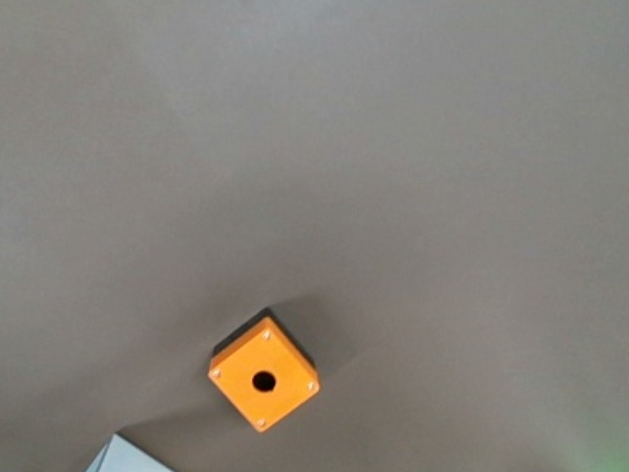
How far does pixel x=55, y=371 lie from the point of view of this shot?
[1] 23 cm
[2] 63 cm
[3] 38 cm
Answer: 2
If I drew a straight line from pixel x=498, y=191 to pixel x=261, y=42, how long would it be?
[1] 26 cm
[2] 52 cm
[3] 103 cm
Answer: 1
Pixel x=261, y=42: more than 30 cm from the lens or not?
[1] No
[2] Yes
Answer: 2
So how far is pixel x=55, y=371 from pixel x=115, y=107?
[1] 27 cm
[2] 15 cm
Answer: 1
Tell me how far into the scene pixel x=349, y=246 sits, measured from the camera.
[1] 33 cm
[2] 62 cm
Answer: 2
